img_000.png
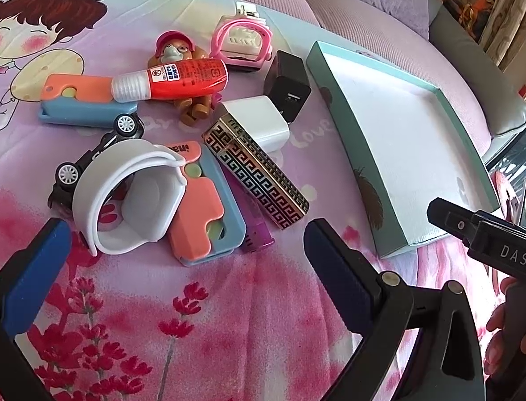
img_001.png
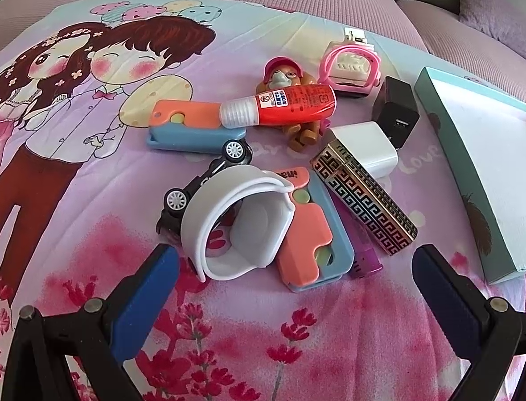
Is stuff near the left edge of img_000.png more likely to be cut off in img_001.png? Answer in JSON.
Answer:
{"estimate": "no"}
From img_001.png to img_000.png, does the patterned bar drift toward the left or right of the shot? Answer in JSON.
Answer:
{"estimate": "left"}
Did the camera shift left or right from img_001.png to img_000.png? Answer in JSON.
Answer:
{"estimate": "right"}
